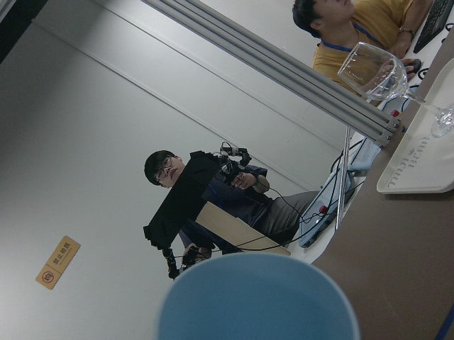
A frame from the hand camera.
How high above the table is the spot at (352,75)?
around 17.9 centimeters
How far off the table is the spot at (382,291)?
around 0.0 centimeters
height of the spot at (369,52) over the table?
around 17.6 centimeters
